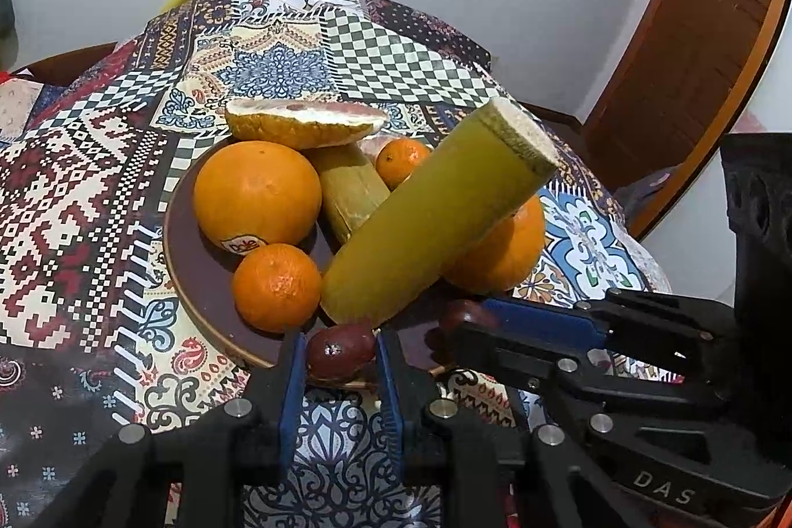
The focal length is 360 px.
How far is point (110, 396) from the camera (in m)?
0.116
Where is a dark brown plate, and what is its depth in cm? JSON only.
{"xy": [196, 277], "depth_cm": 15.1}
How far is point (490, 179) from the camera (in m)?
0.103
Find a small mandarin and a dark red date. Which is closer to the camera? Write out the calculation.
Small mandarin: pixel (277, 286), depth ≈ 13.6 cm
Dark red date: pixel (341, 351), depth ≈ 11.4 cm
Comparison: 11.4 < 13.6
Closer to the camera: dark red date
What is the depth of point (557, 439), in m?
0.062
